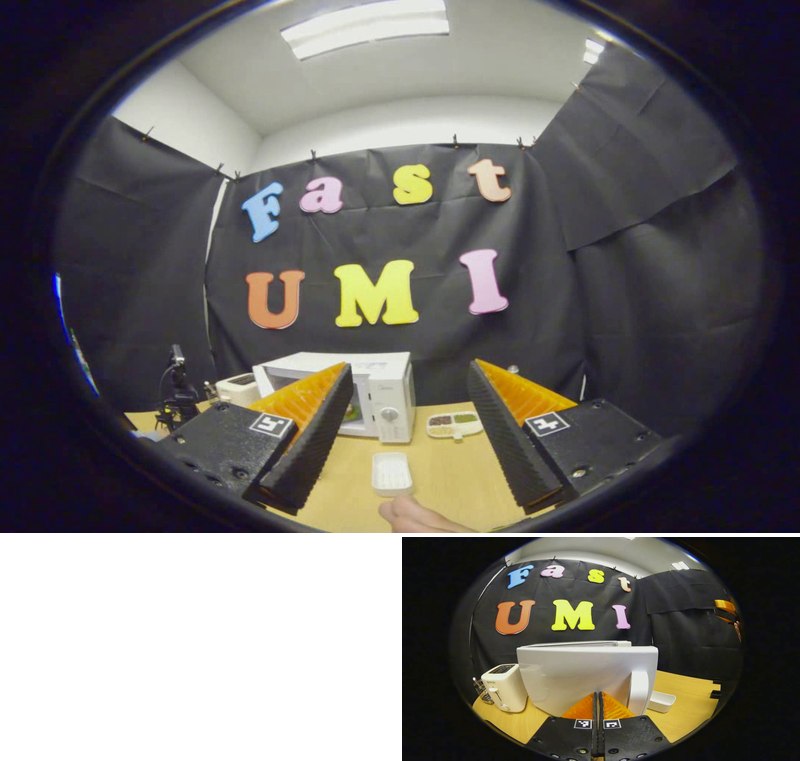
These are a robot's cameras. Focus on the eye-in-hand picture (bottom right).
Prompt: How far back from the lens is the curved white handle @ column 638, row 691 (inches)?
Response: 4.2

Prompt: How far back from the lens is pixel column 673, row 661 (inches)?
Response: 34.2

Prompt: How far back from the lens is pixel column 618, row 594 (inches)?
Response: 33.8

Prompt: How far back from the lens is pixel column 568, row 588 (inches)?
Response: 26.0

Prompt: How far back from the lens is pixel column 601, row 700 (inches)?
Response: 4.5

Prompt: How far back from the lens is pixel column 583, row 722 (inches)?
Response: 2.5

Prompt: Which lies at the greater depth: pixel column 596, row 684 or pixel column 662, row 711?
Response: pixel column 662, row 711

